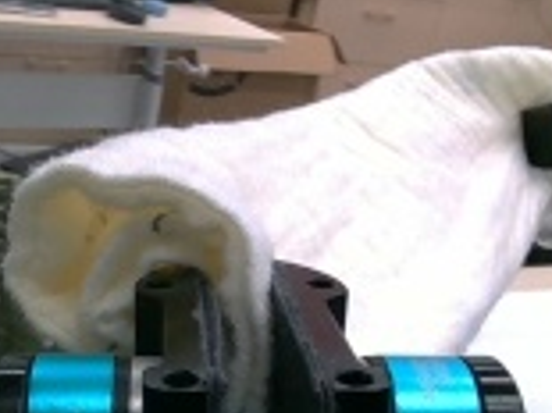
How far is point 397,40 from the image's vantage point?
10.581 ft

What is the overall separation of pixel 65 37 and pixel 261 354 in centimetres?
150.6

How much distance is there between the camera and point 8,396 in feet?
0.268

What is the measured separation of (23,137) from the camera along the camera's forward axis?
2609 mm

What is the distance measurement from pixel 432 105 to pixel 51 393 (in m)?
0.227

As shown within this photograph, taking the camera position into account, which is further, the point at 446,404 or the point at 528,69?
the point at 528,69

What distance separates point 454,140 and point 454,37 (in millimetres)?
3198

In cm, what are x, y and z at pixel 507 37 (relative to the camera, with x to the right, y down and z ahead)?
(93.5, -68.7, 348.1)

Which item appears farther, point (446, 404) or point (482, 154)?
point (482, 154)

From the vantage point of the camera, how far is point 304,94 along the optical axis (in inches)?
108.00

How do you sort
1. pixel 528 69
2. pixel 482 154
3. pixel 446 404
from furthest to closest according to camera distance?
pixel 528 69, pixel 482 154, pixel 446 404

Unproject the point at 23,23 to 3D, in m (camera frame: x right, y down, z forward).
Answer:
(-0.484, -0.349, 1.461)

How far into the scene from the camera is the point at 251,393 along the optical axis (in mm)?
98

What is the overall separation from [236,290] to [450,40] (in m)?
3.379

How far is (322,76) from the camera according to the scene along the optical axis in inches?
108.68

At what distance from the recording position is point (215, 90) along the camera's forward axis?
256.9 centimetres

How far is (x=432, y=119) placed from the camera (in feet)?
0.918
